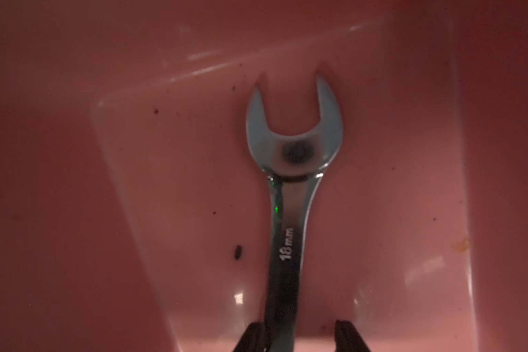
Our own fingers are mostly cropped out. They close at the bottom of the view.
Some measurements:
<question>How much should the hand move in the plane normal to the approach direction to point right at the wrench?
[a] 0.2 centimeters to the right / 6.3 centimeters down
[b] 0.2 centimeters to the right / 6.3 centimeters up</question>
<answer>b</answer>
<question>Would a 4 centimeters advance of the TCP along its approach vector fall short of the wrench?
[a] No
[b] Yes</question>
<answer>a</answer>
